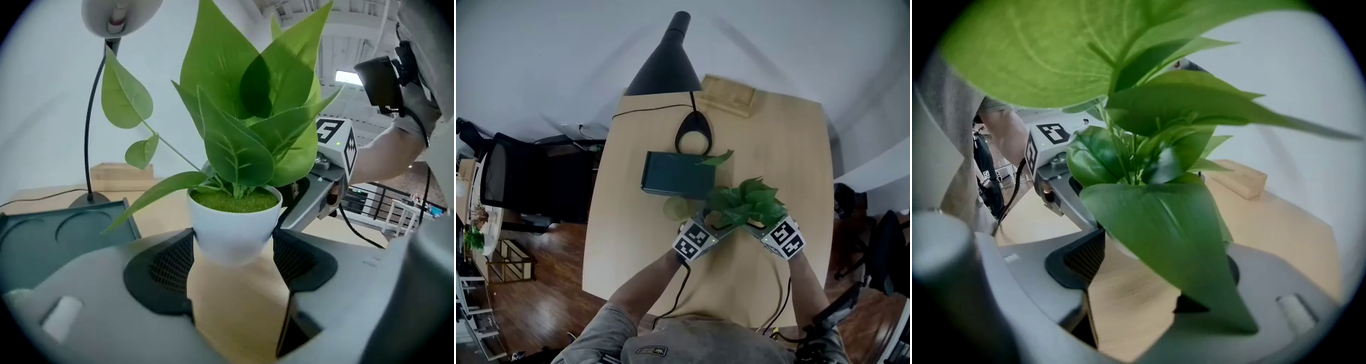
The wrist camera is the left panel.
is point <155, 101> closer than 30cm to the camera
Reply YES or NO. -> NO
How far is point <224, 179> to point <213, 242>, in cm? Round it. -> 4cm
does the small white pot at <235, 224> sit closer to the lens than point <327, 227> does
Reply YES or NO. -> YES
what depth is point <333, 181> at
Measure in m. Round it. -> 0.10m
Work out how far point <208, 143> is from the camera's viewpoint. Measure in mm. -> 63mm
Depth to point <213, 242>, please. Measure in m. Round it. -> 0.07m
